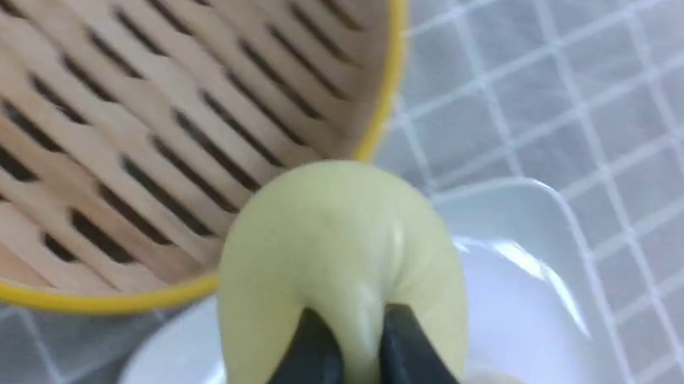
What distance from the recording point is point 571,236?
0.400 m

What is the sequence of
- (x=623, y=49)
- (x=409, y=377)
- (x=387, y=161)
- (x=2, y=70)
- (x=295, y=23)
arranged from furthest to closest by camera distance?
(x=623, y=49) > (x=387, y=161) > (x=295, y=23) > (x=2, y=70) > (x=409, y=377)

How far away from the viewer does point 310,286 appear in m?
0.115

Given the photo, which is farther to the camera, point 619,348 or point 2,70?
point 619,348

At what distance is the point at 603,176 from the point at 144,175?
250 mm

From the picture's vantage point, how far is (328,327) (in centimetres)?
10.6

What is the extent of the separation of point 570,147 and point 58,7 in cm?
26.9

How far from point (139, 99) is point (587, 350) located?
0.853 ft

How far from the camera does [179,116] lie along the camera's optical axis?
0.320 m

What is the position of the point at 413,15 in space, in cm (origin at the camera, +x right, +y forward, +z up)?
(3.6, 38.3, 9.0)

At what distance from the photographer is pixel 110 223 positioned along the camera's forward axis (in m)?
0.303

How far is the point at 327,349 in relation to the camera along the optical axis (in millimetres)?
100

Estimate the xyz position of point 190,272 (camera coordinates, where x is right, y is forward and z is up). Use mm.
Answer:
(-61, 304, -32)

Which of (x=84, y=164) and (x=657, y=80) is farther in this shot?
(x=657, y=80)

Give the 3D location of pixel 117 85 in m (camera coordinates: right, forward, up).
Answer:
(-0.092, 0.307, 0.044)

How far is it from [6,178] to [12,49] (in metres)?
0.051

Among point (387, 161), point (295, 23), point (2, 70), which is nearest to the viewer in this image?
point (2, 70)

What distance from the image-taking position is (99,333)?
0.335 metres

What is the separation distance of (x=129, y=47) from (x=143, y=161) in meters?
0.047

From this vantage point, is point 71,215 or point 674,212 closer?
point 71,215

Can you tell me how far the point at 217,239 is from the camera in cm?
31.5

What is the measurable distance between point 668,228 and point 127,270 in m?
0.303

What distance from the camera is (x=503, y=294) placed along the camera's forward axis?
1.291 feet
